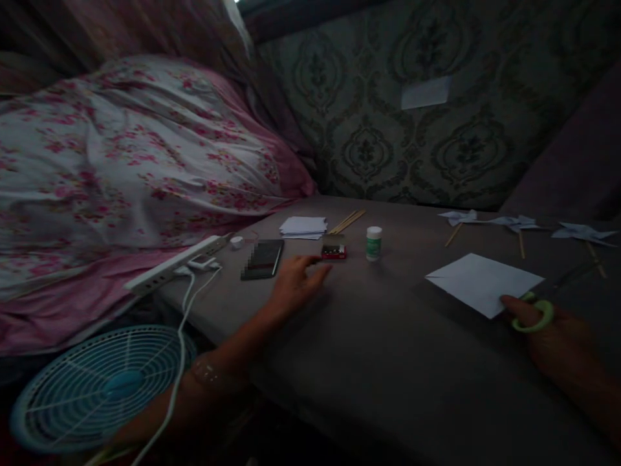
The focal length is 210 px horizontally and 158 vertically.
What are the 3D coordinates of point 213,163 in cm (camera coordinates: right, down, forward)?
(-28.0, -26.7, 65.2)

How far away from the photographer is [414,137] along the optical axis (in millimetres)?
679

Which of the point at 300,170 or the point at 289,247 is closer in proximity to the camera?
the point at 289,247

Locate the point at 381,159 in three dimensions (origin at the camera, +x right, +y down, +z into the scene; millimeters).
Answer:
(277, -376, 785)

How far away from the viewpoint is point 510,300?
0.752ft

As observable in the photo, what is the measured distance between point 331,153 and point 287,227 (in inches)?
21.05

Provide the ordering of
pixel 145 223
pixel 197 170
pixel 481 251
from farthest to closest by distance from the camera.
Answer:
pixel 197 170 → pixel 145 223 → pixel 481 251

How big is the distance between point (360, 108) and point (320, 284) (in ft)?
2.608

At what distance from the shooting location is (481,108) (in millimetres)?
546

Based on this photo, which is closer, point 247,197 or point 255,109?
point 247,197

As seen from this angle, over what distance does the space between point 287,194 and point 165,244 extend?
1.476ft

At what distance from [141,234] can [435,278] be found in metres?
0.686

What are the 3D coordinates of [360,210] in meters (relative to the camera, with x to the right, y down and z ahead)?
(0.170, -0.099, 0.685)

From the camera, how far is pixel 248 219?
0.684 meters

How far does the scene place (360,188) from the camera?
0.919 metres

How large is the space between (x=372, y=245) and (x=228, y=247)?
14.83 inches

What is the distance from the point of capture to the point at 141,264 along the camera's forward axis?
22.01 inches

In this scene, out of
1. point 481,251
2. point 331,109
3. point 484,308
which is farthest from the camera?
point 331,109

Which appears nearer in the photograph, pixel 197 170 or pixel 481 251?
pixel 481 251

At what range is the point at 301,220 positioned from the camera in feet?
2.113

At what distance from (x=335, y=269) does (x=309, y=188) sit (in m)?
0.586

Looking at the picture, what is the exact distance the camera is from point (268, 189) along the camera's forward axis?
28.99 inches

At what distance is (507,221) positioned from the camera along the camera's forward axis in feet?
1.653
